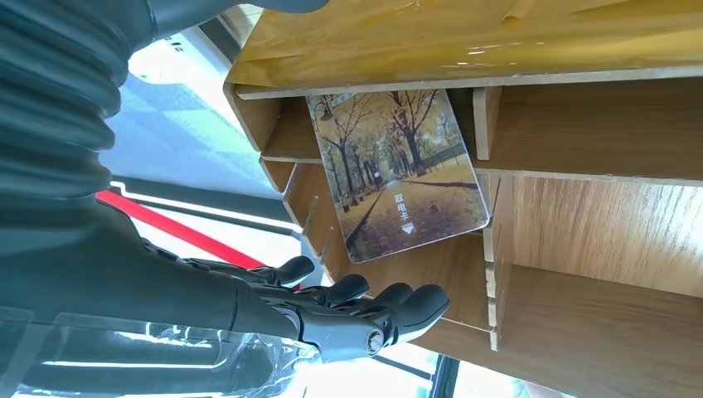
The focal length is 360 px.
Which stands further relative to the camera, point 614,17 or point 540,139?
point 540,139

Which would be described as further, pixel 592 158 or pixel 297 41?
pixel 297 41

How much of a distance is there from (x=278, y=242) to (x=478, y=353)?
3298mm

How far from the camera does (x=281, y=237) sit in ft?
11.097

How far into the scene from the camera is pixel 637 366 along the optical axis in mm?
163

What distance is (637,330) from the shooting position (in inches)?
6.65

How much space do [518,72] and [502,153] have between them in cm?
2.8

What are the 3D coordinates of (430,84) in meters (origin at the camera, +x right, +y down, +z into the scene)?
(0.023, -0.035, 0.104)

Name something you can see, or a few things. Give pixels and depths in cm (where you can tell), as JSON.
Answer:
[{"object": "box", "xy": [579, 216], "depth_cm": 16.4}, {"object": "room key card", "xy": [397, 169]}]

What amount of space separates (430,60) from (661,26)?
5.2 centimetres

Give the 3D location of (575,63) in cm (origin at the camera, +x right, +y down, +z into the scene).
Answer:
(5.4, -3.3, 8.4)

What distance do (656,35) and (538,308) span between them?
15.2 centimetres

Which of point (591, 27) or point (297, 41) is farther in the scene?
point (297, 41)

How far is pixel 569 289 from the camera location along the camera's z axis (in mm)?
189

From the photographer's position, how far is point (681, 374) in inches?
6.14

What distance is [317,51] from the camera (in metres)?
0.132

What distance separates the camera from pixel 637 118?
10.0 centimetres

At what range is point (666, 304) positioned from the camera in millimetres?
169
